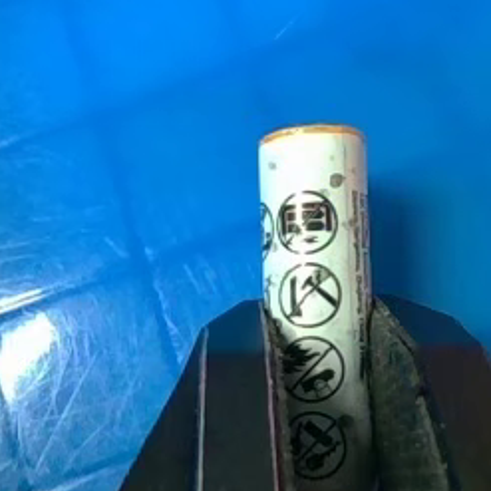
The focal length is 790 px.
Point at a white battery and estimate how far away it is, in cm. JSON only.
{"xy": [317, 277], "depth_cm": 9.5}
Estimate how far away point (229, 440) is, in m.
0.070
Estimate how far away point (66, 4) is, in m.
0.138
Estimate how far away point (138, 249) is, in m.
0.122
